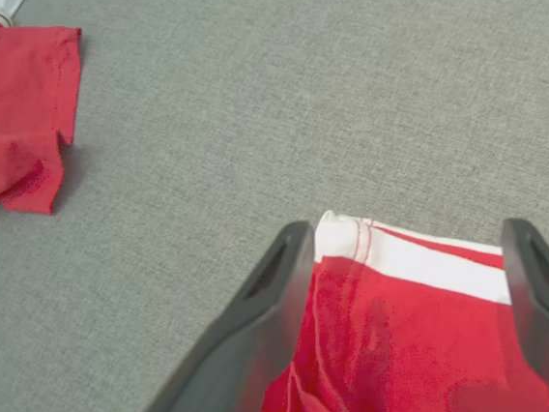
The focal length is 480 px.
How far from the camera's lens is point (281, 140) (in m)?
0.274

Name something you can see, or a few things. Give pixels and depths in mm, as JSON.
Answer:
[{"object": "folded red shorts", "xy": [448, 390], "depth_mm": 169}]

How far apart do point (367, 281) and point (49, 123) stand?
0.829 ft

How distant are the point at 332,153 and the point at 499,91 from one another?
0.315ft

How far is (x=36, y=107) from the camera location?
352mm

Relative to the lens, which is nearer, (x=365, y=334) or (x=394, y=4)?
(x=365, y=334)

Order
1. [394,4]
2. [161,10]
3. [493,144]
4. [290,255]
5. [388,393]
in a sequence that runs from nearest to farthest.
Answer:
1. [290,255]
2. [388,393]
3. [493,144]
4. [394,4]
5. [161,10]

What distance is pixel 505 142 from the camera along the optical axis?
0.725ft

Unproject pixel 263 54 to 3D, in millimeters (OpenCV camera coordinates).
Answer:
(-6, -95, 306)

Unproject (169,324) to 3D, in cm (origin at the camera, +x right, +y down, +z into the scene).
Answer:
(-5.1, 6.0, 26.2)

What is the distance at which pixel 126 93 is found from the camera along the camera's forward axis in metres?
0.339

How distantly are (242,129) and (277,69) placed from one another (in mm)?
44

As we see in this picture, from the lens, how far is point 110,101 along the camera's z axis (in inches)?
13.46

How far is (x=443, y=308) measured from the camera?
0.588 ft

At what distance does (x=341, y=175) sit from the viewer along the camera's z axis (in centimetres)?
25.1

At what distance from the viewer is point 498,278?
178 mm

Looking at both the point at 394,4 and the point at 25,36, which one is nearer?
the point at 394,4

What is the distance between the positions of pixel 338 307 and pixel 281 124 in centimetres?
12.7
